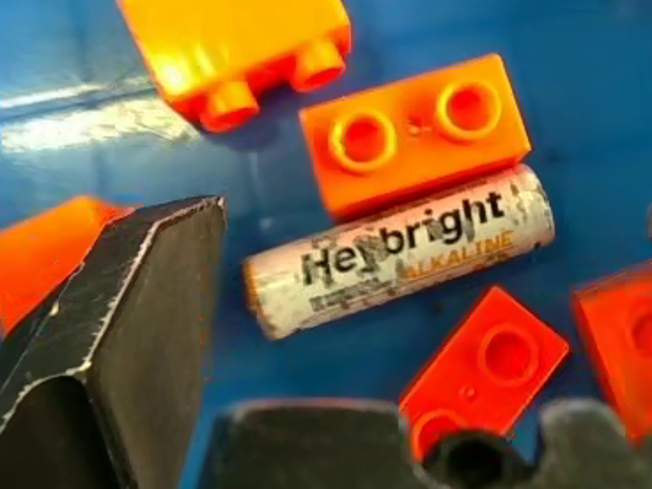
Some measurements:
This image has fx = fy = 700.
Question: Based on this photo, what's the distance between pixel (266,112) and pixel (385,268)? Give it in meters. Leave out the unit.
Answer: 0.036

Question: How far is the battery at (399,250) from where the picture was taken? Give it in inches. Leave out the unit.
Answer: 4.3

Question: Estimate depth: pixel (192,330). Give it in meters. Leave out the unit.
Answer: 0.092

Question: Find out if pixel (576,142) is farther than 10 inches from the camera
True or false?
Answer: false

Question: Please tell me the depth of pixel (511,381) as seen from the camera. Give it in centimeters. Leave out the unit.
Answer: 10.6

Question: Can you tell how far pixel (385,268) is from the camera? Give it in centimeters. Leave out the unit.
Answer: 10.9

